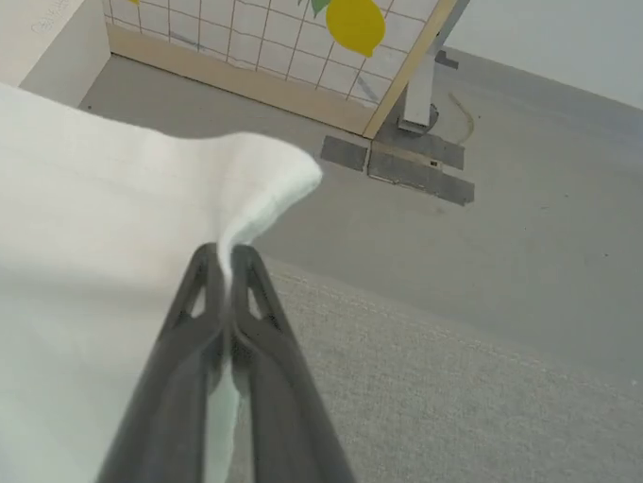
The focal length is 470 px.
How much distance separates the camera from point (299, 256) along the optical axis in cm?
67.3

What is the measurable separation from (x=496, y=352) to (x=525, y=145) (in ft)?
2.165

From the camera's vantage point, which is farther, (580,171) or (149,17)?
(580,171)

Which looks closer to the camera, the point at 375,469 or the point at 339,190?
the point at 375,469

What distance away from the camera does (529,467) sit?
268 mm

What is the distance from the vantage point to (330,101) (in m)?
0.742

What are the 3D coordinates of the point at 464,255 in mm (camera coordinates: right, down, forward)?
(201, 19, 744)

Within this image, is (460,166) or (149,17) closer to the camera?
(149,17)

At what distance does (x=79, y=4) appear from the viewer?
591mm

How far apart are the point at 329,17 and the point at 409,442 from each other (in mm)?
534

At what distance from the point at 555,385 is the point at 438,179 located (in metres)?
0.523

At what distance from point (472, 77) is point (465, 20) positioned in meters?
0.122

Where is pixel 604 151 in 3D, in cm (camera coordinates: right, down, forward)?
(48.1, -15.8, 92.3)

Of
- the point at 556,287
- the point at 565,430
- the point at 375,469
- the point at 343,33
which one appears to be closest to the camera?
the point at 375,469

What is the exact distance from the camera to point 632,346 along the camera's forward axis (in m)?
0.749

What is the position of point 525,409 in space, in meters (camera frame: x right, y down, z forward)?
(0.108, 0.091, 0.290)

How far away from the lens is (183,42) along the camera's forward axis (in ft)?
2.263

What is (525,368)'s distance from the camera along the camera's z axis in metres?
0.310

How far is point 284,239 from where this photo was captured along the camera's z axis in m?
0.681

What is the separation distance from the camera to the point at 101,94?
70.9cm

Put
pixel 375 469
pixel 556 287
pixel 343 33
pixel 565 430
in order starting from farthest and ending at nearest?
pixel 556 287
pixel 343 33
pixel 565 430
pixel 375 469

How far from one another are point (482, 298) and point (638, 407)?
1.312ft

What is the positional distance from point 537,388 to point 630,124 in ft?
2.594
